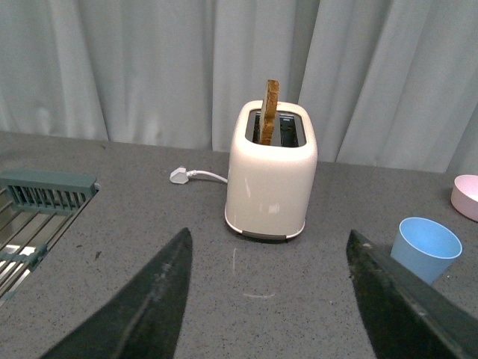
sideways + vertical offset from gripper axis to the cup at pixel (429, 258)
22.8cm to the right, 19.9cm down
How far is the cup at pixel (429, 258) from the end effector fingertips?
36.0cm
